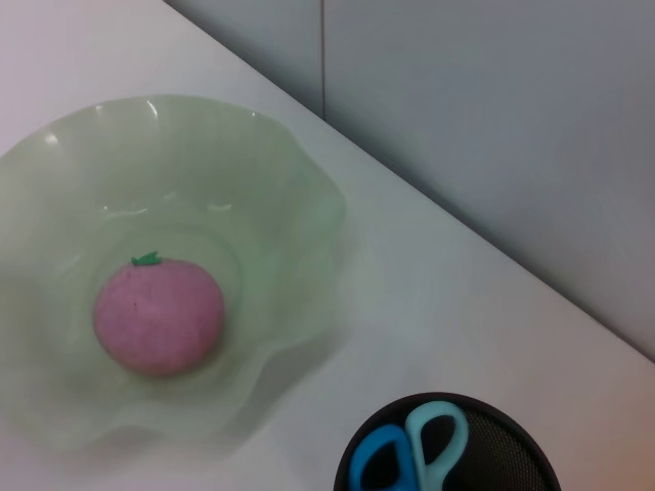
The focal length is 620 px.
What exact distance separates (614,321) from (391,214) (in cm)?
15.1

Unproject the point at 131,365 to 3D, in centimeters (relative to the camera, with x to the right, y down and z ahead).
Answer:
(-10.5, 6.1, 32.2)

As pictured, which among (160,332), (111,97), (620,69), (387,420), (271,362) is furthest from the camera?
(111,97)

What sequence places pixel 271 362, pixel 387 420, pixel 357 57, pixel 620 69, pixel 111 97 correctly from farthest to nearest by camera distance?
pixel 111 97
pixel 357 57
pixel 271 362
pixel 620 69
pixel 387 420

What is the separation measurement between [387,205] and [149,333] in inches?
7.16

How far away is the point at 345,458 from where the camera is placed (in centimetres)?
22.8

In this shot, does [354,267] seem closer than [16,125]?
Yes

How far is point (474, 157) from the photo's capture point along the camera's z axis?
38.0 cm

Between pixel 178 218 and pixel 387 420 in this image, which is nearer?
pixel 387 420

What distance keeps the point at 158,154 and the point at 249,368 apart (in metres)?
0.167

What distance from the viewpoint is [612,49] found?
0.272 metres

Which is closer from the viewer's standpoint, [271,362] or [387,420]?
[387,420]

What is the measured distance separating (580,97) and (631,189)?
53 millimetres

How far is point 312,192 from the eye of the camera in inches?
14.47

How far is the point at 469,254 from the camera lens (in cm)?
39.8

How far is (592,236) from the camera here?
0.348 metres

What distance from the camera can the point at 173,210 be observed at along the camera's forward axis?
40.8 centimetres

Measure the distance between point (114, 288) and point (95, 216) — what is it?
3.67 inches

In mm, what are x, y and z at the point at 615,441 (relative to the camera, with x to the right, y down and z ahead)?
(152, 105, 337)

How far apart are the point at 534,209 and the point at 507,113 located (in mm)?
64

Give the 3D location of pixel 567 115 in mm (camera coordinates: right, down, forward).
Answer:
(116, -66, 311)

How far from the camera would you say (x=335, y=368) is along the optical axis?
35.6 centimetres

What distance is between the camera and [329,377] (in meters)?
0.353
